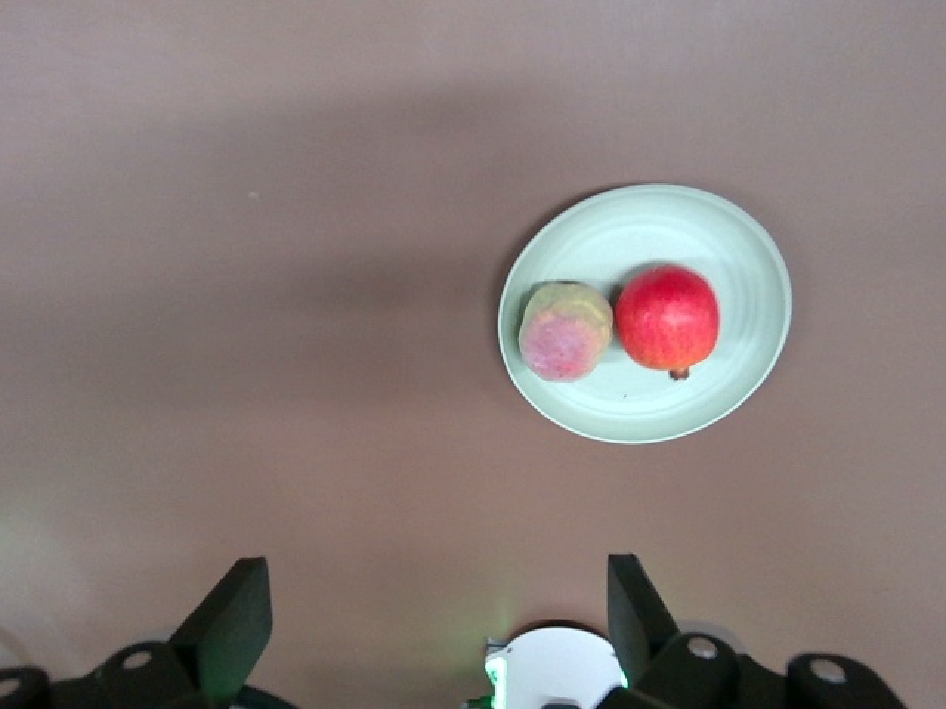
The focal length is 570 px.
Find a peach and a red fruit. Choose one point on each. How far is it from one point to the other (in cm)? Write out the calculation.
Peach: at (565, 328), depth ≈ 42.9 cm
Red fruit: at (668, 319), depth ≈ 41.3 cm
Offset in the image plane ≈ 7.3 cm
Depth offset = 42.9 - 41.3 = 1.6 cm
Distance = √(offset in the image plane² + depth offset²) = √(7.3² + 1.6²) = 7.5 cm
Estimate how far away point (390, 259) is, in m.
0.479
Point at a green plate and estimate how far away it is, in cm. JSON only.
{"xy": [651, 219], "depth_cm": 43.5}
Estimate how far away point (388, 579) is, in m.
0.667
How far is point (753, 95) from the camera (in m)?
0.389
